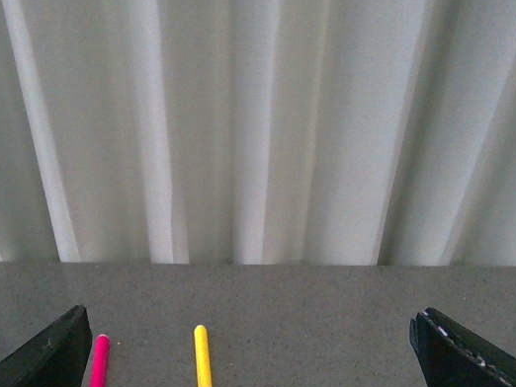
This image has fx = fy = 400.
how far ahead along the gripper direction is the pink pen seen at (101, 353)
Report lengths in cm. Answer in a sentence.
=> Ignoring sideways offset, the pink pen seen at (101, 353) is ahead of the fingertips along the approach axis by 25.3 centimeters.
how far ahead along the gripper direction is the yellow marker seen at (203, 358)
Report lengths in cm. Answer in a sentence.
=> Ignoring sideways offset, the yellow marker seen at (203, 358) is ahead of the fingertips along the approach axis by 24.6 centimeters.
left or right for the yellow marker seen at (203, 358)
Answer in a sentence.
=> Measured against the claw, the yellow marker seen at (203, 358) lies left.
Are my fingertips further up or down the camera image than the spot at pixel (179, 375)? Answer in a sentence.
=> In the camera image, the fingertips appear further up.
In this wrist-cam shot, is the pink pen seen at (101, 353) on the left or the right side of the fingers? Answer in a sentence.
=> The pink pen seen at (101, 353) is positioned to the gripper's left.
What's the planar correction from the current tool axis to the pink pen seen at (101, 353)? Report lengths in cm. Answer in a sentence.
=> To center the pink pen seen at (101, 353) on the tool axis, the gripper moves 14.1 centimeters left and 29.0 centimeters down.
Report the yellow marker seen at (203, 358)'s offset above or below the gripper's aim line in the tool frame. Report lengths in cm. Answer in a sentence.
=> The gripper's vertical error to the yellow marker seen at (203, 358), expressed in its own frame, is 28.9 centimeters down.
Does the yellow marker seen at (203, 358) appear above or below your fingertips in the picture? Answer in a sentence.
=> In the picture, the yellow marker seen at (203, 358) is below the fingertips.
